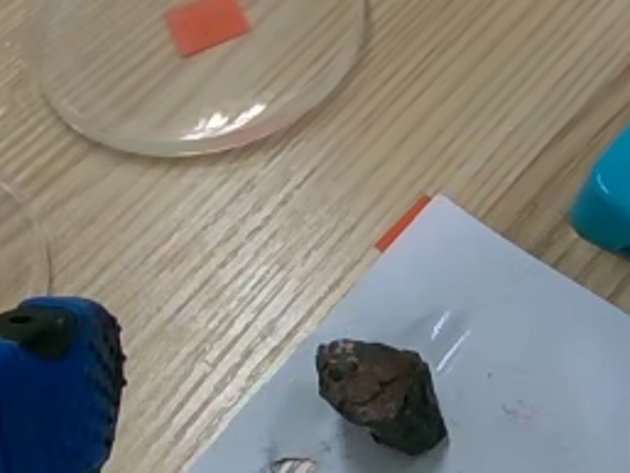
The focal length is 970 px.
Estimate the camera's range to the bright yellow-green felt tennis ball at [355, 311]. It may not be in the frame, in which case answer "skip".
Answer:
skip
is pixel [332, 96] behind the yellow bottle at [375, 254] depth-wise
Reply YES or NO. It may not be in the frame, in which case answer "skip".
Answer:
skip
Find a small dark rock and give the pixel. It may not be in the frame, in which case answer "skip".
Answer:
[381, 393]
